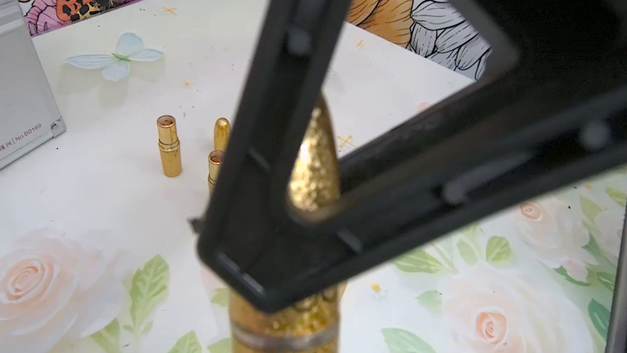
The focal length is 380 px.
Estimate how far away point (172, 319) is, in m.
0.289
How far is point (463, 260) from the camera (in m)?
0.352
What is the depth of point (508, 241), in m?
0.373
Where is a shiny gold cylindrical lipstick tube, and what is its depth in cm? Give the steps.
Location: (167, 126)
Edge pixels: (167, 115), (171, 176)
Span in the image = sqrt((171 - 167)**2 + (176 - 115)**2) = 61 px
True span ~ 5.9 cm
Depth = focal length * true span / span in the image = 380 * 5.9 / 61 = 36.8 cm
